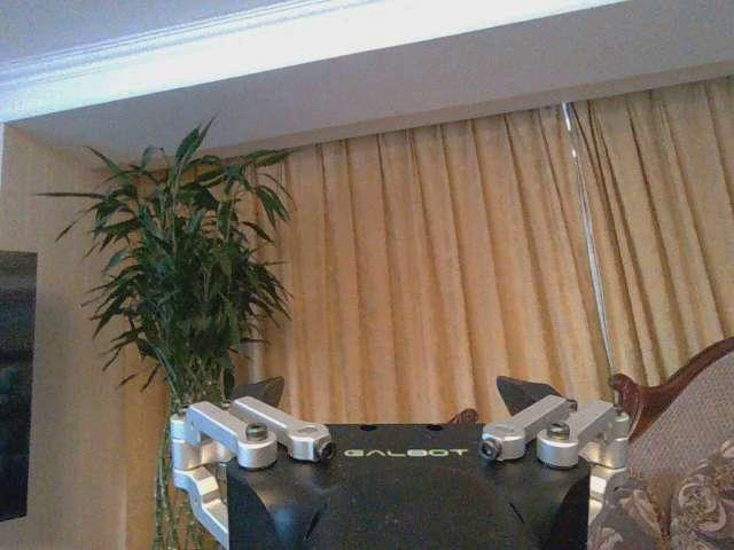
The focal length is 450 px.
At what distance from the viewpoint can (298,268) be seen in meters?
2.437

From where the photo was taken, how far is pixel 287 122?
2.159 meters

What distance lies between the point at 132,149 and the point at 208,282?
1.048 meters

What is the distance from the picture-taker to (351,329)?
2.333 m

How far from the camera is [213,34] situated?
5.941ft

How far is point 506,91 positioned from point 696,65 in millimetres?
849

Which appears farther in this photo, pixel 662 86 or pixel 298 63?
pixel 662 86

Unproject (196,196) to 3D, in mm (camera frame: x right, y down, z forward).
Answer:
(-724, -355, 1894)

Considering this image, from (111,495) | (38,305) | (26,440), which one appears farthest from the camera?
(111,495)

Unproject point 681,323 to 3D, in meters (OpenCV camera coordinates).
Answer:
(1.492, 0.204, 2.136)

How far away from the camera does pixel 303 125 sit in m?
2.209

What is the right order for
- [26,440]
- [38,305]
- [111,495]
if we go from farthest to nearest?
[111,495]
[38,305]
[26,440]

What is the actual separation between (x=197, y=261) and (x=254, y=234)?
803 mm

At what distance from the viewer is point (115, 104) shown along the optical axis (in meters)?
1.893

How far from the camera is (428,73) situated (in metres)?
1.897

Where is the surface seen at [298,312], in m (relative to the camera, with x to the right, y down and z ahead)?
(-0.371, 0.166, 2.394)

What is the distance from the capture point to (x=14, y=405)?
158.9 centimetres

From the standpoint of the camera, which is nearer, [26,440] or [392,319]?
[26,440]

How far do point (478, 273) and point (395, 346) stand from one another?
1.843 feet

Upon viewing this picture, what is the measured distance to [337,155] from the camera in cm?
252.2

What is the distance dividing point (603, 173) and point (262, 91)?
1.714 meters

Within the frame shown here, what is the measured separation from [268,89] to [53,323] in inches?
56.74

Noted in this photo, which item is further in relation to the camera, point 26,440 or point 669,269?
point 669,269
